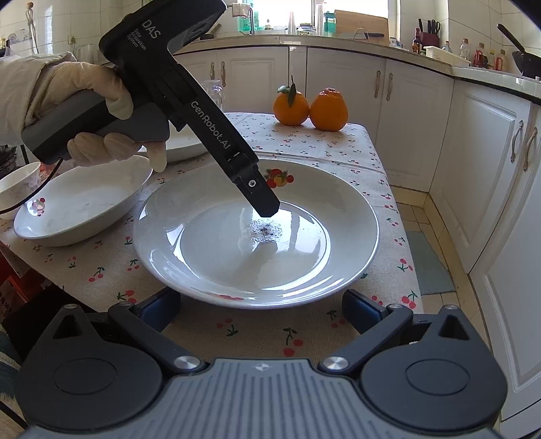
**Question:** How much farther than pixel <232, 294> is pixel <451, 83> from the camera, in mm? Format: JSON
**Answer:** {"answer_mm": 657}

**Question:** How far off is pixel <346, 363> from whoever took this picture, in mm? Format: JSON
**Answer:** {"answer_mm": 56}

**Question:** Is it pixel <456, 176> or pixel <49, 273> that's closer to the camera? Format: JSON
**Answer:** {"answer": "pixel <49, 273>"}

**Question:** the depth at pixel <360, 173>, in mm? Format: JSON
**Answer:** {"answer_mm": 318}

